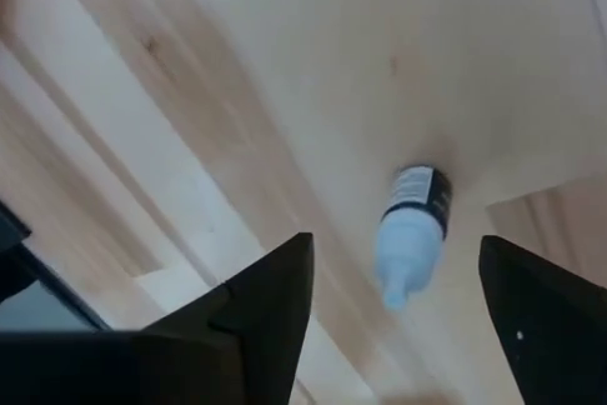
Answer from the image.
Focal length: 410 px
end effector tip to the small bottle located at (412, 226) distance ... 11 mm
